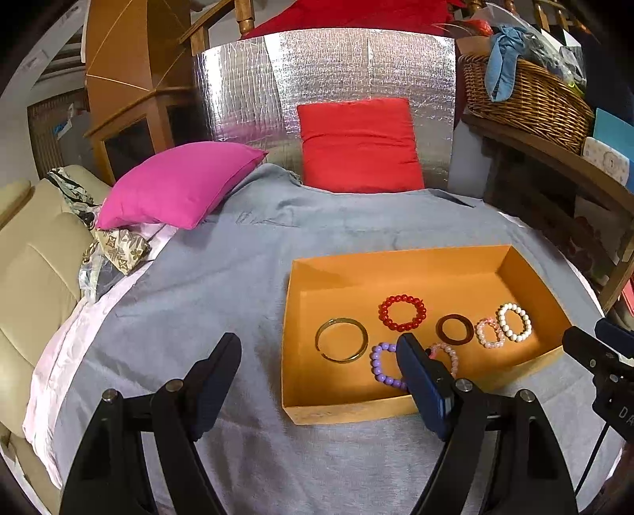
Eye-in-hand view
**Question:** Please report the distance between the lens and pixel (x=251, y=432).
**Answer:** approx. 21.1 cm

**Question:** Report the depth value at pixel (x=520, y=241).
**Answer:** approx. 39.7 cm

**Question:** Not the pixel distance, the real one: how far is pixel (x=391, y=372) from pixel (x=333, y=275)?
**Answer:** approx. 15.7 cm

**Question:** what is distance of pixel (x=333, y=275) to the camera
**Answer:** approx. 34.3 cm

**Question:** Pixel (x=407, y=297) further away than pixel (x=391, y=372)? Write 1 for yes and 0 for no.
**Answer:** 1

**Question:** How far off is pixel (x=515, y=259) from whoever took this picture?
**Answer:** approx. 30.2 cm

